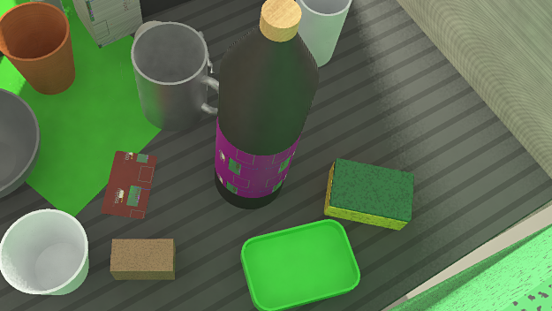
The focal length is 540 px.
How much distance separates the camera from the cup near (44, 253)?
[A] 43.1cm [B] 21.9cm [C] 30.7cm [D] 60.3cm
[D]
From this vantage point, how far off is the card near (129, 185)?
[A] 38.5cm [B] 65.6cm
[B]
Checking: how far is the spot at pixel (229, 153) from my camera right now?
[A] 35.5cm [B] 54.6cm
[B]
Determine whether the box near (143, 259) is located at a distance greater than 20cm from the camera.
[A] Yes [B] No
[A]
Range to the spot at pixel (187, 194)?
[A] 134.0cm [B] 66.1cm
[B]
Depth to the spot at pixel (251, 266), please.
[A] 37.0cm [B] 62.9cm
[B]
I'd like to know which is nearer the camera: the spot at pixel (294, 284) or the spot at pixel (3, 3).
[A] the spot at pixel (294, 284) [B] the spot at pixel (3, 3)
[A]
I'm wondering how far the cup near (44, 253) is from the card near (129, 185).
[A] 12.7cm [B] 7.1cm
[A]
